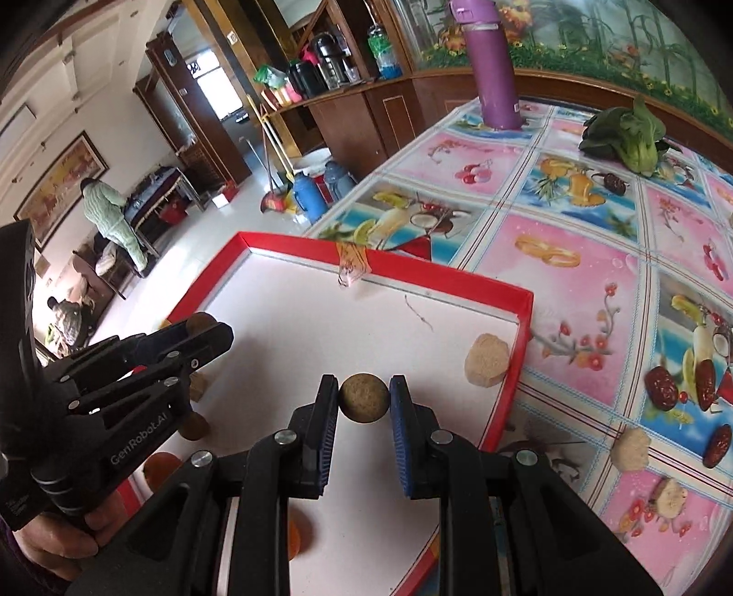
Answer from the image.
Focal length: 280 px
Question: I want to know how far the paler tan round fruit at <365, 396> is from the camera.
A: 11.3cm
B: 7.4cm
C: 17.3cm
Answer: A

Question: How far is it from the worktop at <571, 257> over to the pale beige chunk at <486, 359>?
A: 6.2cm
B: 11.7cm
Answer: B

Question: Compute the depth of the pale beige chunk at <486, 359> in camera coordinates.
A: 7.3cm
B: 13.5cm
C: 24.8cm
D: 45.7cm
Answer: B

